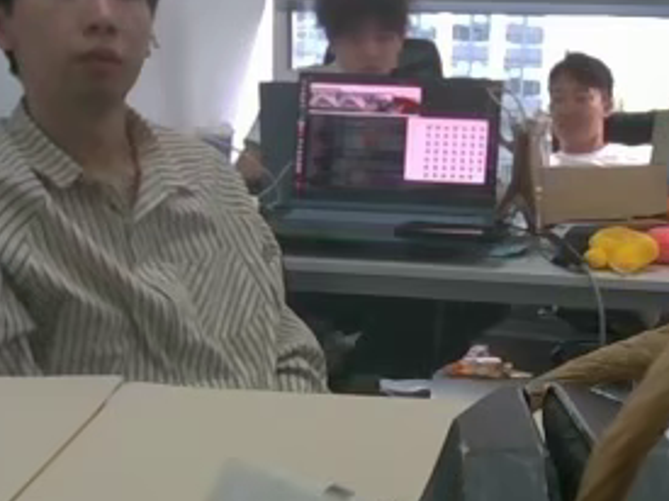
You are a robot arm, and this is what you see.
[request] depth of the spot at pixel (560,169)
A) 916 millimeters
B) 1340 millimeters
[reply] B
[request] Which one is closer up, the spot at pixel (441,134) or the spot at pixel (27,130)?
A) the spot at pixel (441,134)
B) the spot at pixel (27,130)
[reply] B
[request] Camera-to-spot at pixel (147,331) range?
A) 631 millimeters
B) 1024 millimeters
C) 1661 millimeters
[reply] B
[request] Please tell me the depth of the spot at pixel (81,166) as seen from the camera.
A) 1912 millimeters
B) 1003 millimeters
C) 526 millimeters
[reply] B
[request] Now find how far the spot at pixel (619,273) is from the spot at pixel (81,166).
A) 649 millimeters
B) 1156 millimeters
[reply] A
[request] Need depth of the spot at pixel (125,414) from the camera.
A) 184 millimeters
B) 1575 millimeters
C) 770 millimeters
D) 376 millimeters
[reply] C
